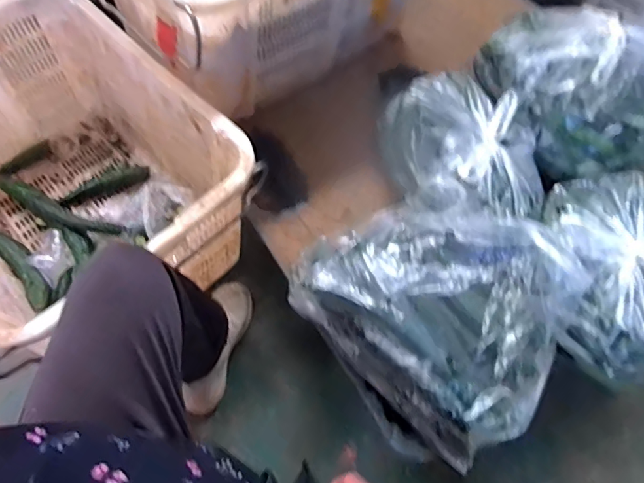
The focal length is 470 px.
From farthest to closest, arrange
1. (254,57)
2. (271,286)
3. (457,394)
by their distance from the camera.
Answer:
(271,286) > (254,57) > (457,394)

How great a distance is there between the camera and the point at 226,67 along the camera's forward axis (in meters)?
0.819

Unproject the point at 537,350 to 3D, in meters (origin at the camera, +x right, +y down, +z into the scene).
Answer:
(0.294, 0.148, 0.712)

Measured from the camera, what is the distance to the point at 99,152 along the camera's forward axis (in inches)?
44.00

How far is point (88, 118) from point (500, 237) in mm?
1008

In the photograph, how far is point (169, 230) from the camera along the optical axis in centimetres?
65.2

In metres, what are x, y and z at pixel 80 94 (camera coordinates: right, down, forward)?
(-0.609, -0.371, 1.104)

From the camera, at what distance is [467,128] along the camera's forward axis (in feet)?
2.893

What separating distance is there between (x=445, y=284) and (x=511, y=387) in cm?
15.9

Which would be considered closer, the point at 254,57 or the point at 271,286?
the point at 254,57

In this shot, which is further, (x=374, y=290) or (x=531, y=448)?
(x=531, y=448)

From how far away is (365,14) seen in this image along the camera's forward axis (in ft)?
3.311

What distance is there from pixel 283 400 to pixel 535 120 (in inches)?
27.56

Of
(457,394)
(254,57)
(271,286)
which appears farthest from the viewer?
(271,286)

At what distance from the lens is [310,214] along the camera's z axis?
92.6 cm

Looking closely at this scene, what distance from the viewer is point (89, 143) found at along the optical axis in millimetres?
1128

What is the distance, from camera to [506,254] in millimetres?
729

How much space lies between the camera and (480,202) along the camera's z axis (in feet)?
2.715

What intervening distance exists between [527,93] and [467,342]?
47.2 cm

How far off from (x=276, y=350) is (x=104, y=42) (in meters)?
0.701

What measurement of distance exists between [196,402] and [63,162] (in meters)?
0.686

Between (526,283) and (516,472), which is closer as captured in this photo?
(526,283)

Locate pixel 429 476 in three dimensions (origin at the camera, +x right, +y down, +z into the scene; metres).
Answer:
(0.186, 0.422, 0.919)
